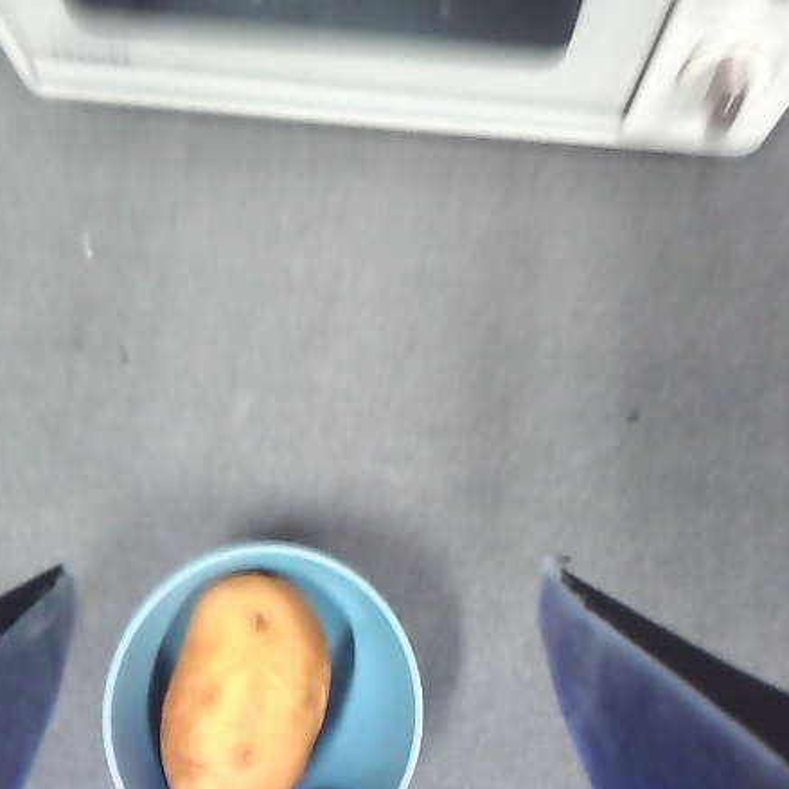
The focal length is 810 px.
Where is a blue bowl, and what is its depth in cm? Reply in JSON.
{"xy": [381, 718], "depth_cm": 32.3}
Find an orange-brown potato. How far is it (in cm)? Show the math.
Pixel: (248, 696)
Endpoints: (170, 677), (320, 727)
Size in the image = √((320 − 170)² + (727 − 677)²) = 158 px
True size ≈ 6.1 cm
Depth = focal length × true size ÷ size in the image = 810 × 6.1 ÷ 158 = 31.3 cm
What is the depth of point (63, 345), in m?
0.414
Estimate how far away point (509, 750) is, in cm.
34.7
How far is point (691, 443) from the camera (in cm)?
37.9
